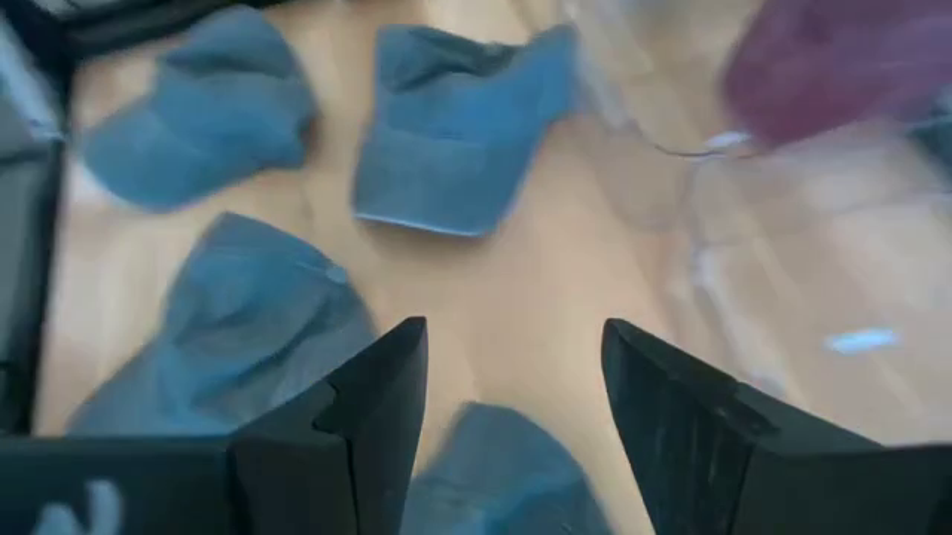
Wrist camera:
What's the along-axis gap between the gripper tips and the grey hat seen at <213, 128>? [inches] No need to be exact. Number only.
13
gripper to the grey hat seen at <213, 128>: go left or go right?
left
